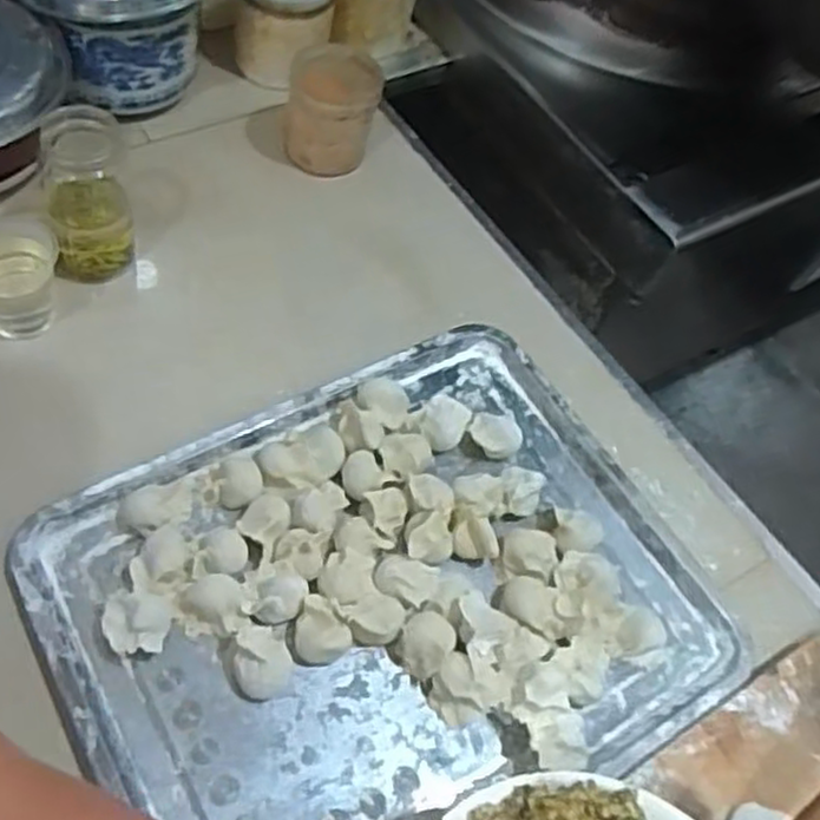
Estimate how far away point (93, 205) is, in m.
0.651
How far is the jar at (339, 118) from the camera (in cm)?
81.3
